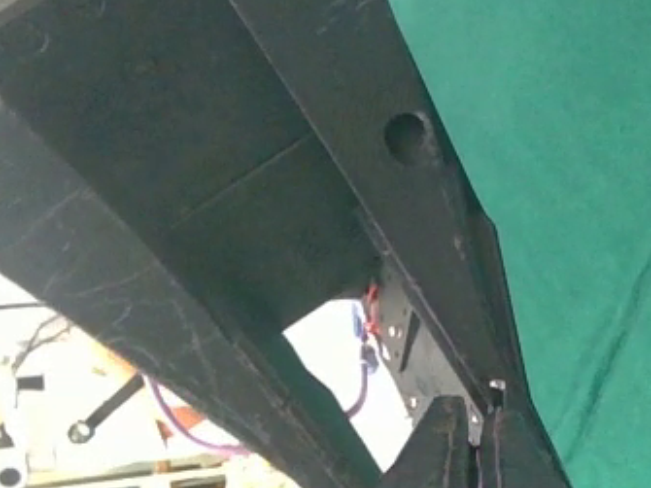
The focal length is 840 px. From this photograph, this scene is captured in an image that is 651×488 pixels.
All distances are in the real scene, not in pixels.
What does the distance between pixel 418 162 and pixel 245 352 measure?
1.77 inches

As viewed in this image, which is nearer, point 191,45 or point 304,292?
point 191,45

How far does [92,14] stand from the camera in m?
0.131

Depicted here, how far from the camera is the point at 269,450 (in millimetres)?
155

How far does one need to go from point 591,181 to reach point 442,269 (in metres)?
0.232

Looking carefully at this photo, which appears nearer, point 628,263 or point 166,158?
point 166,158

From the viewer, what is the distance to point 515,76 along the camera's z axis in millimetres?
424

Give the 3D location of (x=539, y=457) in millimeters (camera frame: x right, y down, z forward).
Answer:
(28, 28, 107)

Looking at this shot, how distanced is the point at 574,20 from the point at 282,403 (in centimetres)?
27.1

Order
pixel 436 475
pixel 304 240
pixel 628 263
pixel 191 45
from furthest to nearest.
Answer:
1. pixel 628 263
2. pixel 304 240
3. pixel 191 45
4. pixel 436 475

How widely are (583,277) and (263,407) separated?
243mm

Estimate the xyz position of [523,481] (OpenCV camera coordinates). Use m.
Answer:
(0.024, 0.029, 0.097)

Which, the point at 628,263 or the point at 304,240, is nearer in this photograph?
the point at 304,240

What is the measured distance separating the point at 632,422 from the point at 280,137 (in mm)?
240

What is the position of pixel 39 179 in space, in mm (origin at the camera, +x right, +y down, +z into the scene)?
(-41, -9, 135)

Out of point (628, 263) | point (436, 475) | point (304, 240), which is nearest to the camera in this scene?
point (436, 475)

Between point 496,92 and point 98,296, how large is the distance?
1.113 ft

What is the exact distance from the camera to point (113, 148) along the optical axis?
138mm

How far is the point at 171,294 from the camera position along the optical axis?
0.145 m

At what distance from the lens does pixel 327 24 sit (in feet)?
0.425

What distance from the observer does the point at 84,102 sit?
0.135 metres

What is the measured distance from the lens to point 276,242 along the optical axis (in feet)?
0.514

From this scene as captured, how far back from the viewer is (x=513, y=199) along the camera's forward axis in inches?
17.00
